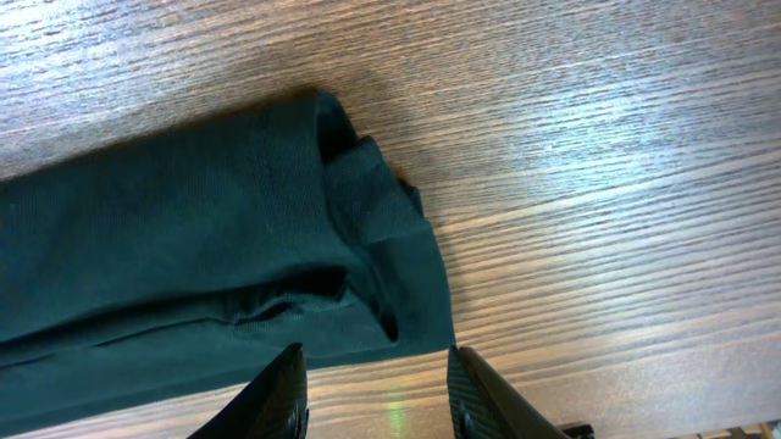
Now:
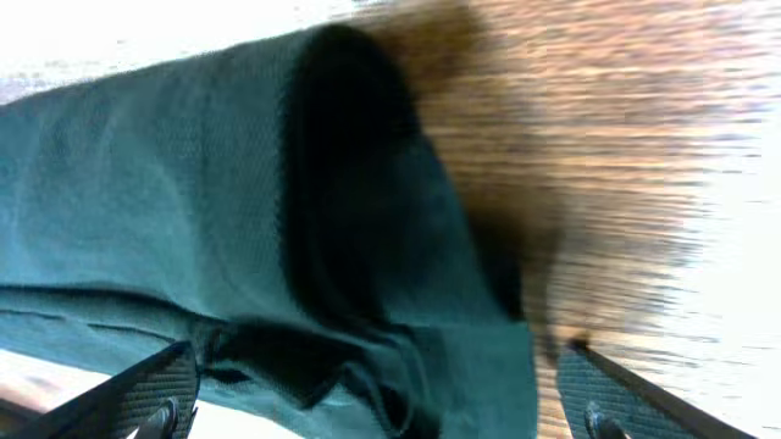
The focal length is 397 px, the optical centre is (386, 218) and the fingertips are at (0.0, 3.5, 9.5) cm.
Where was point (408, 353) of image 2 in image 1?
[372, 267]
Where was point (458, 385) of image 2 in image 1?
[402, 283]
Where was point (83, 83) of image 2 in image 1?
[113, 144]
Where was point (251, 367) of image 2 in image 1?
[293, 294]
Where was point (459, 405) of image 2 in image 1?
[405, 299]
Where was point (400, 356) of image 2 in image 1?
[368, 267]
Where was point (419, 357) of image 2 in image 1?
[377, 270]
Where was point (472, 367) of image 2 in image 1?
[408, 266]
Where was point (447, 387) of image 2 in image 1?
[395, 287]
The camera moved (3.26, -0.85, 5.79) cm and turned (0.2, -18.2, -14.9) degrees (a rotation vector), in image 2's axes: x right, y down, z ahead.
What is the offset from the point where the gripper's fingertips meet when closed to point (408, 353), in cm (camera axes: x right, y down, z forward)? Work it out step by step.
In image 1: (372, 267)
Lens distortion: small
Corrected for the turn = (372, 267) rotated by (-0.2, 18.2, 14.9) degrees = (487, 282)
Shift in x = 487 − 408 = 79 px
Pixels from centre = 487 − 386 = 101 px
Depth = (focal length × move right − pixels from centre × move ahead) / shift = (397 × 3.26 − 101 × 5.79) / 79 = (1294.22 − 584.79) / 79 = 709.43 / 79 = 9.0 cm
Right of the camera = (x − centre x) × depth / focal length = (408 − 386) × 9.0 / 397 = 0.5 cm
Down from the camera = (y − centre y) × depth / focal length = (353 − 218) × 9.0 / 397 = 3.1 cm
From the fingertips = (right, down, depth) − fingertips = (0.5, 3.1, 9.0) − (0.0, 3.5, 9.5) = (0.5, -0.4, -0.5) cm
If I closed now, would that point be between the fingertips? yes
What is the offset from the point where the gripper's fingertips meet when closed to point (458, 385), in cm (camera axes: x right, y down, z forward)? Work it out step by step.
In image 1: (402, 283)
Lens distortion: small
Corrected for the turn = (402, 283) rotated by (-0.2, 18.2, 14.9) degrees = (514, 307)
Shift in y = 307 − 385 = -78 px
Pixels from centre = 307 − 218 = 89 px
Depth = (focal length × move down − pixels from centre × move ahead) / shift = (397 × (-0.85) − 89 × 5.79) / (-78) = (-337.45 − 515.31) / (-78) = -852.76 / (-78) = 10.9 cm
Right of the camera = (x − centre x) × depth / focal length = (458 − 386) × 10.9 / 397 = 2.0 cm
Down from the camera = (y − centre y) × depth / focal length = (385 − 218) × 10.9 / 397 = 4.6 cm
From the fingertips = (right, down, depth) − fingertips = (2.0, 4.6, 10.9) − (0.0, 3.5, 9.5) = (2.0, 1.1, 1.4) cm
If I closed now, would that point be between the fingertips? maybe
